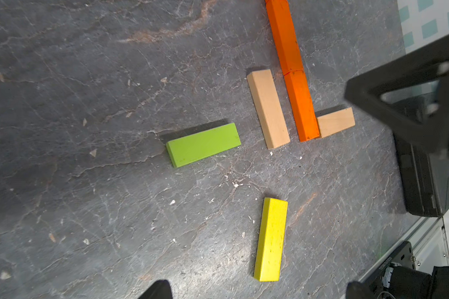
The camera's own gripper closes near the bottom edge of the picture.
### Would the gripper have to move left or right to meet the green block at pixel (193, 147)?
left

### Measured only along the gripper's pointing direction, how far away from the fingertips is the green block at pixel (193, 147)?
14.0 cm

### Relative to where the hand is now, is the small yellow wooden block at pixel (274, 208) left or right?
right

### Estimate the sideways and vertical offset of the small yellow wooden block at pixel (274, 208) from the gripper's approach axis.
2.3 cm right, 7.2 cm down

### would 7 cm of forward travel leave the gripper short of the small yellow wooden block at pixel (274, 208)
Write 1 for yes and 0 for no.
1

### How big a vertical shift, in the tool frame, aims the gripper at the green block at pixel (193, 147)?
0.7 cm up

